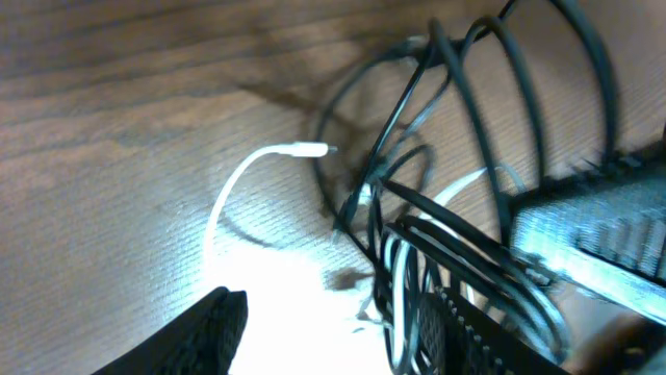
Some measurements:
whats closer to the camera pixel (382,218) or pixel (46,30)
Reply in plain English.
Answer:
Pixel (46,30) is the nearer one.
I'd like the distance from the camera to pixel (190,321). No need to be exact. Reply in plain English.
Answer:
About 0.07 meters from the camera.
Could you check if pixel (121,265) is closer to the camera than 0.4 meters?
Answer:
yep
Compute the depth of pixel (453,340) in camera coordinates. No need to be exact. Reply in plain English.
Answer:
It's 0.08 meters away.
